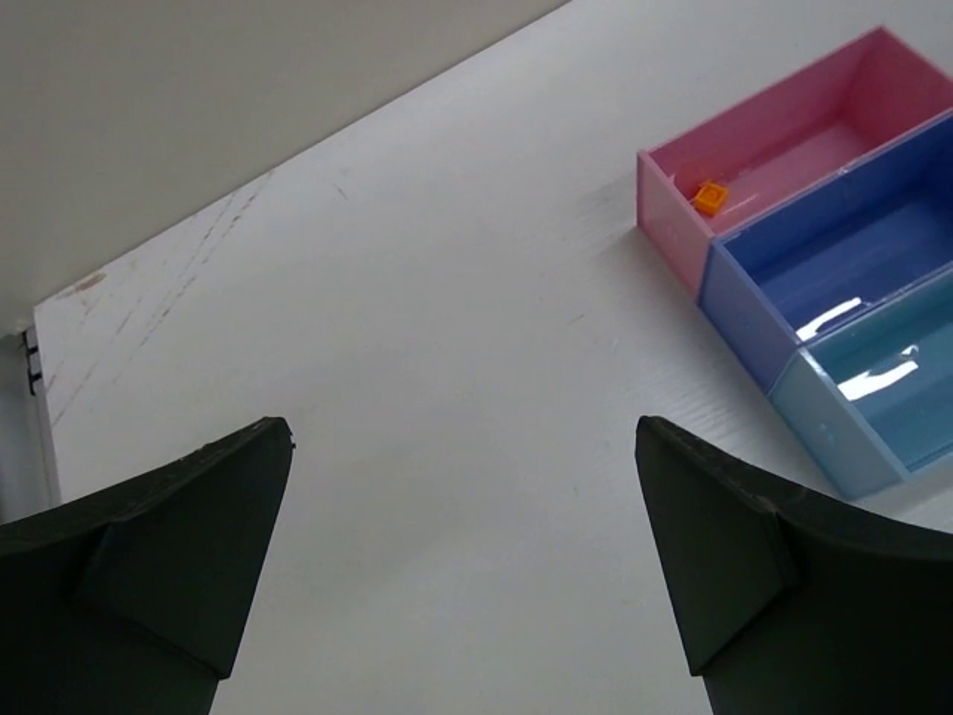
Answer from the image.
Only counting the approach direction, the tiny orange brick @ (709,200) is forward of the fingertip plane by 25 cm.
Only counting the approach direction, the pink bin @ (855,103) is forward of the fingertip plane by 30 cm.
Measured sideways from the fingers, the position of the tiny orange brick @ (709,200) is 16 cm to the right.
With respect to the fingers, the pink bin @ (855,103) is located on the right.
